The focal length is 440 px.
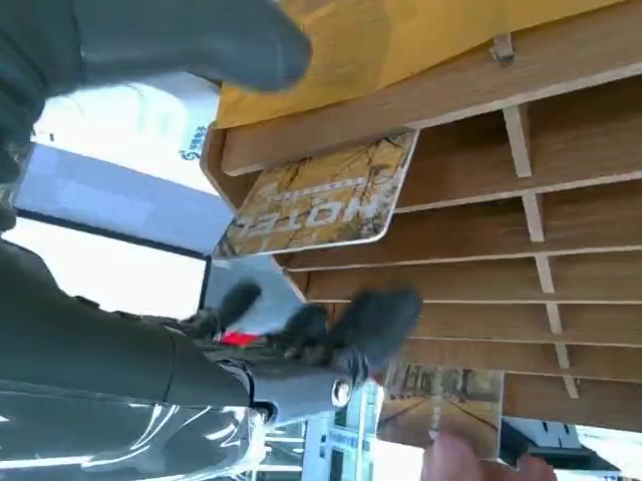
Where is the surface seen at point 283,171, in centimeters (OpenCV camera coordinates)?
(-1.2, -2.2, 13.8)

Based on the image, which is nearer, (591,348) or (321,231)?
(321,231)

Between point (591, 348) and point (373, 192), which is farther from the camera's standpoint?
point (591, 348)

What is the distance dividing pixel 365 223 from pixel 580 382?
0.529ft

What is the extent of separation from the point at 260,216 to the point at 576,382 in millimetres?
158

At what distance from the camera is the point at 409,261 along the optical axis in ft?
0.508

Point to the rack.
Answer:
[588, 111]

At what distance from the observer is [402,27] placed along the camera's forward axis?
125 mm

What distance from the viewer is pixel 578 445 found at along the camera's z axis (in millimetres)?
1266

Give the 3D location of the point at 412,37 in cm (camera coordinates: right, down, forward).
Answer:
(2.5, -5.7, 12.1)

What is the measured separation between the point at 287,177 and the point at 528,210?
71 millimetres

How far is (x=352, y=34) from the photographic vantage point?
0.135 m

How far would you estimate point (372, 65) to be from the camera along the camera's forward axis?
0.420ft

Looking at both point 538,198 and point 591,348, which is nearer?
point 538,198

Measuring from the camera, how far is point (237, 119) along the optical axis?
0.154 m

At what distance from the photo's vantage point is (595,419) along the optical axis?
18.9 cm

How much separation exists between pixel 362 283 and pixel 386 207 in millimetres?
91

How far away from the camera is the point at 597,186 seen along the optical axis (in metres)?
0.131
